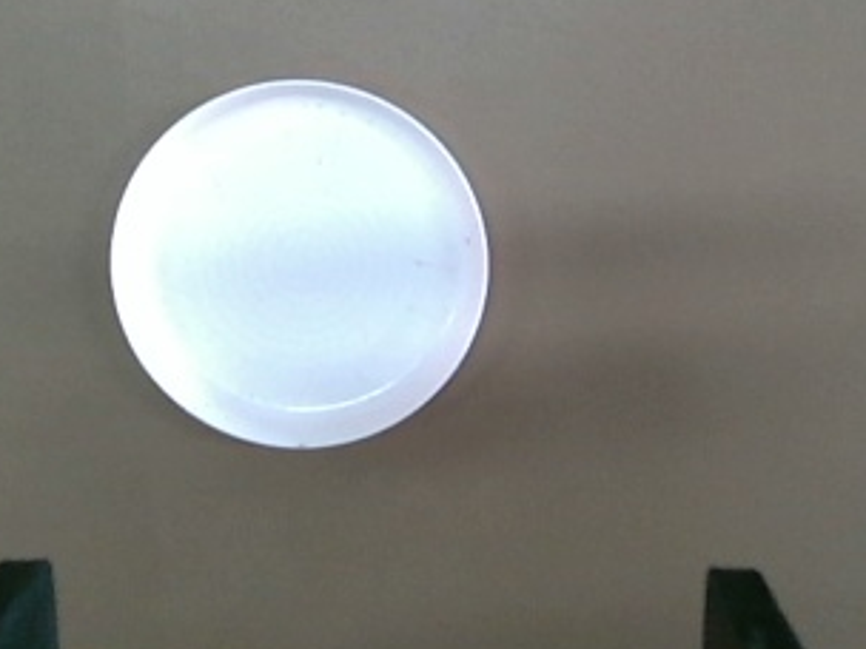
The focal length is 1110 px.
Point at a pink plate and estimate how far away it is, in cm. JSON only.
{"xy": [297, 260], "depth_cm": 55.8}
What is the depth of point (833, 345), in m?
0.58
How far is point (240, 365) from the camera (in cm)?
56.3
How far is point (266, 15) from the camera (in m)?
0.54
